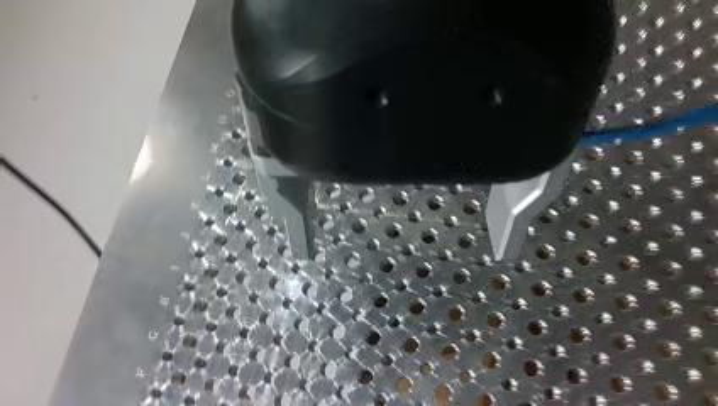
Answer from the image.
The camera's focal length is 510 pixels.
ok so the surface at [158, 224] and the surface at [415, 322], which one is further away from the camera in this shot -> the surface at [158, 224]
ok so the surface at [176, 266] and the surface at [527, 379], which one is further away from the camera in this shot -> the surface at [176, 266]
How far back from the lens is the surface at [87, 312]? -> 0.304 m
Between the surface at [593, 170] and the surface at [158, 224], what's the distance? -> 0.254 m
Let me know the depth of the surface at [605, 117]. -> 0.287 m
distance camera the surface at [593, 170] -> 0.279 m
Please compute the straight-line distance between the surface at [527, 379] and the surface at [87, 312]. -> 0.249 m
